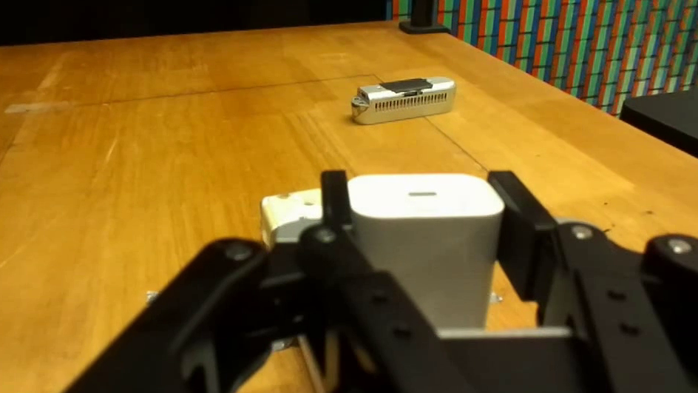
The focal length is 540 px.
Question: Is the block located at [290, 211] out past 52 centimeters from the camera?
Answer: No.

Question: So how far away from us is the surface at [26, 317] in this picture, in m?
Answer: 0.233 meters.

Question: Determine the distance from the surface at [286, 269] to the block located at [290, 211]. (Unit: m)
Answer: 0.137 meters.

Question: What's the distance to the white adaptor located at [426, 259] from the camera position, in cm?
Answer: 15.2 centimeters.

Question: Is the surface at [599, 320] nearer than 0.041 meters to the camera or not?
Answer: No.

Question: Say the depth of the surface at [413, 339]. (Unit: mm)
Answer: 84 millimeters.

